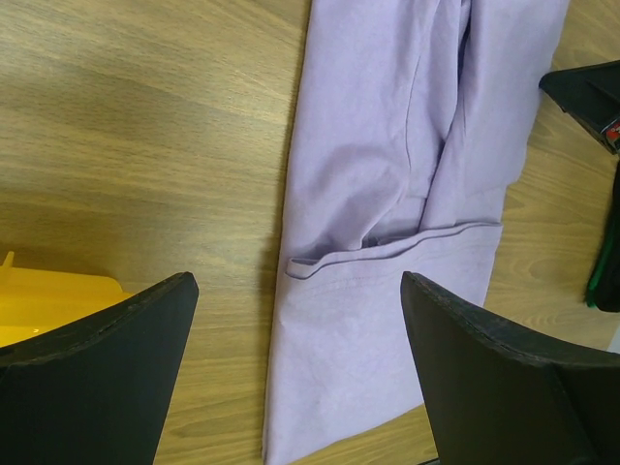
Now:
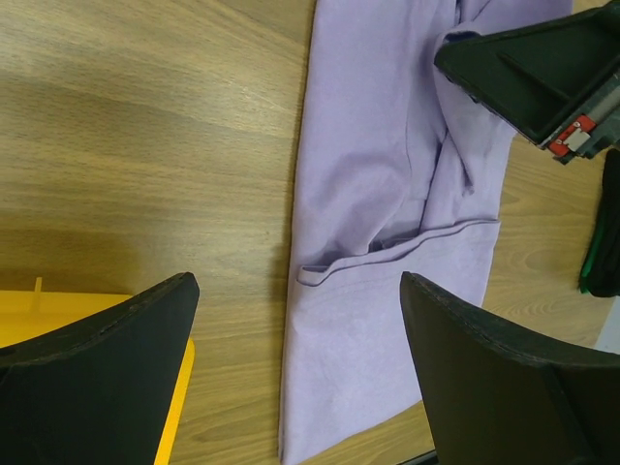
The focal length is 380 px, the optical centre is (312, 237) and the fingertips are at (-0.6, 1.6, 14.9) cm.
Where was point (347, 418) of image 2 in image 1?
[335, 422]
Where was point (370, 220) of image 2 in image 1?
[365, 214]
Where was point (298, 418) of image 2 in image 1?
[283, 418]
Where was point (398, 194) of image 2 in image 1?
[395, 189]
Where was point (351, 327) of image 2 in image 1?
[341, 326]
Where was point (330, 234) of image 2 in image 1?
[323, 227]
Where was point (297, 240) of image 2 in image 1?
[288, 231]
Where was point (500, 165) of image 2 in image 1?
[506, 167]
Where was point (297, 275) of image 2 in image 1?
[286, 267]
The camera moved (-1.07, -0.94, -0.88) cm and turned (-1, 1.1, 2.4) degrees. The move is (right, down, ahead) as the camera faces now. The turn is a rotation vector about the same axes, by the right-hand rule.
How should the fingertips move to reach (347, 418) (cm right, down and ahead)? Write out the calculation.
In image 1: (335, 422)
Lens distortion: small
With the camera's turn undone = (335, 422) rotated by (1, -1.1, -2.4) degrees = (335, 413)
Disparity in x = 335 - 347 = -12 px
Pixels from centre = 335 - 312 = 23 px
Depth = (focal length * move right - pixels from centre * move ahead) / disparity = (380 * (-1.07) - 23 * (-0.88)) / (-12) = (-406.6 - (-20.24)) / (-12) = -386.36 / (-12) = 32.2 cm
Right of the camera: about 3.0 cm
Down from the camera: about 15.5 cm
Offset = (right, down, depth) - fingertips = (3.0, 15.5, 32.2) - (-0.6, 1.6, 14.9) = (3.6, 13.9, 17.3) cm
Between the fingers? no
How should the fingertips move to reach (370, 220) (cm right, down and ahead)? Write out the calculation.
In image 1: (365, 214)
Lens distortion: small
With the camera's turn undone = (365, 214) rotated by (1, -1.1, -2.4) degrees = (356, 205)
Disparity in y = 205 - 220 = -15 px
Pixels from centre = 205 - 237 = -32 px
Depth = (focal length * move down - pixels from centre * move ahead) / disparity = (380 * (-0.94) - (-32) * (-0.88)) / (-15) = (-357.2 - 28.16) / (-15) = -385.36 / (-15) = 25.7 cm
Right of the camera = (x - centre x) * depth / focal length = (370 - 312) * 25.7 / 380 = 3.9 cm
Down from the camera = (y - centre y) * depth / focal length = (220 - 237) * 25.7 / 380 = -1.1 cm
Offset = (right, down, depth) - fingertips = (3.9, -1.1, 25.7) - (-0.6, 1.6, 14.9) = (4.5, -2.7, 10.8) cm
Between the fingers? no
